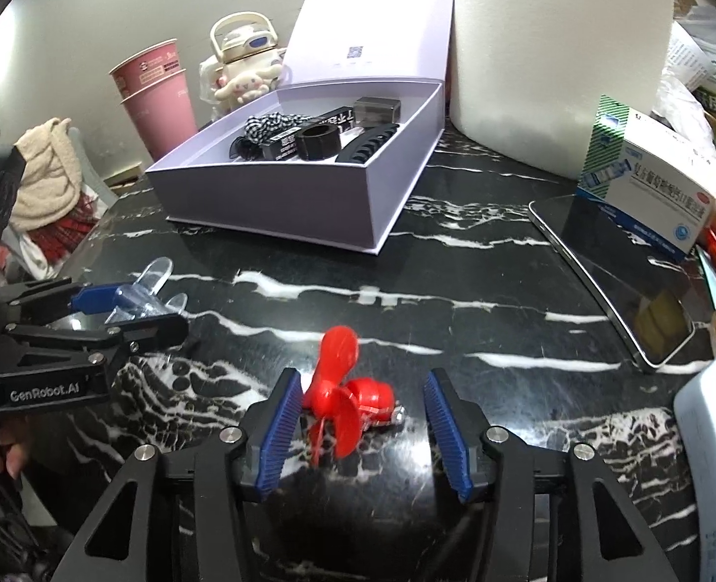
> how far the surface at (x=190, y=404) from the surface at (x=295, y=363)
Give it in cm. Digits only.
6.2
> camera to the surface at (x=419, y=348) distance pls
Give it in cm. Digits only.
13.9
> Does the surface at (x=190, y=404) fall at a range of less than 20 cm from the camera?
Yes.
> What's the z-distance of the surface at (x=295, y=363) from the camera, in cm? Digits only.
14.2
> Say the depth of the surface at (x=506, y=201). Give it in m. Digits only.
0.205
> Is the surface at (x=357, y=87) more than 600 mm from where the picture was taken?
No.
